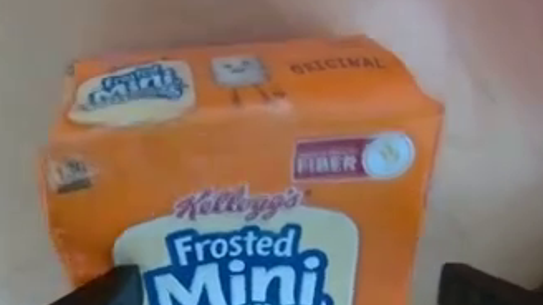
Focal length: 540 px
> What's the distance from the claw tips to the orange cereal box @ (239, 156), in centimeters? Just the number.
3
